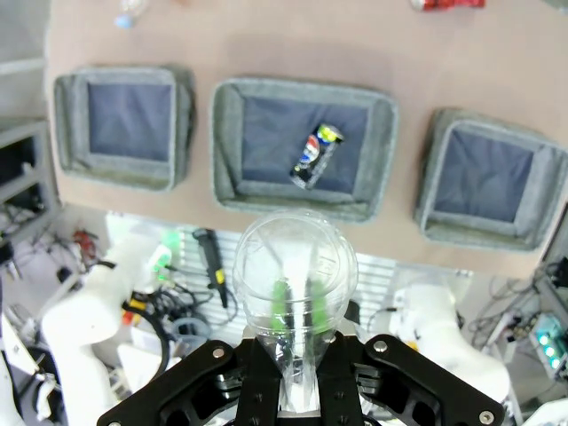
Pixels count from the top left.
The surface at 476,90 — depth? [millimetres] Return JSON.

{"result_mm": 474}

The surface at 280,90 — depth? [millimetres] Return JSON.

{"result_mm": 518}

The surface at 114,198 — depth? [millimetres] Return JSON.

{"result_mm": 673}

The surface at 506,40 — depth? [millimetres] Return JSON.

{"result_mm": 418}

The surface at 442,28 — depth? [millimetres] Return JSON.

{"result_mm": 436}

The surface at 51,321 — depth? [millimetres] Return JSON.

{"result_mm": 535}

